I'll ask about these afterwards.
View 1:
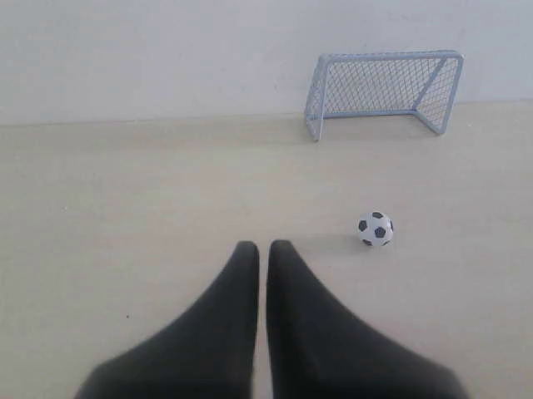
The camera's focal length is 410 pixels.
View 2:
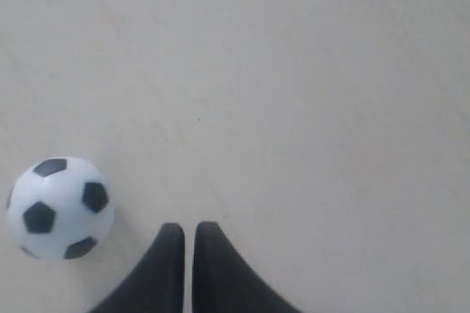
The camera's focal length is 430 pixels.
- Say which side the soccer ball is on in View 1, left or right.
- Right
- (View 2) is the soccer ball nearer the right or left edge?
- Left
